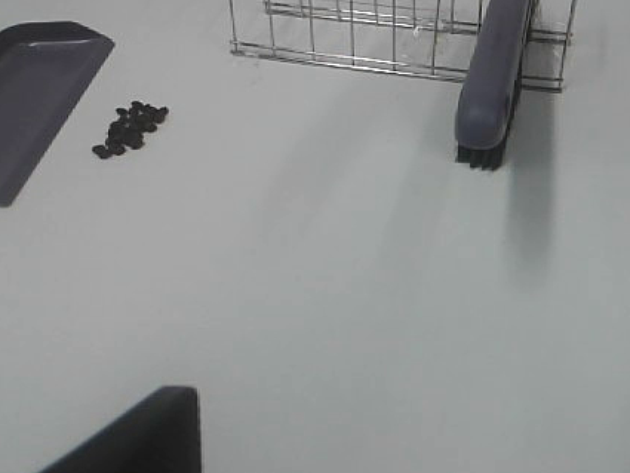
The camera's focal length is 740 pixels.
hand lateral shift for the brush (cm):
right 5.1
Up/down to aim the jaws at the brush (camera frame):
up
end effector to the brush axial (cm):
36.7
